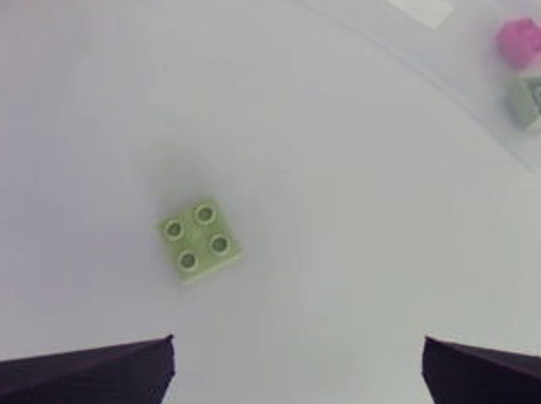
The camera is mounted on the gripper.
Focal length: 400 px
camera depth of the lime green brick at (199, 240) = 7 inches
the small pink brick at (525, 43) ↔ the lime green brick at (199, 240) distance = 10 inches
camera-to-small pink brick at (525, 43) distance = 9 inches
